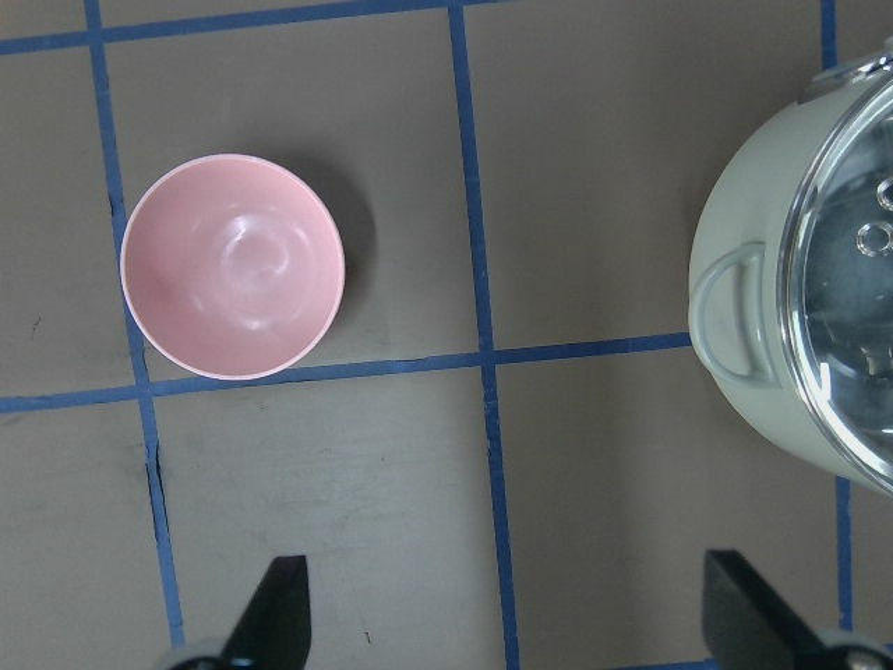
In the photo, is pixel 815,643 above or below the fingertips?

below

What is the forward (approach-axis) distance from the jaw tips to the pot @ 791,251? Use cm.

15.0

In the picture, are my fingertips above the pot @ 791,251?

no

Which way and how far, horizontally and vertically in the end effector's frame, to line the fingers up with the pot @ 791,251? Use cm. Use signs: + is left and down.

(-14.7, -8.2)

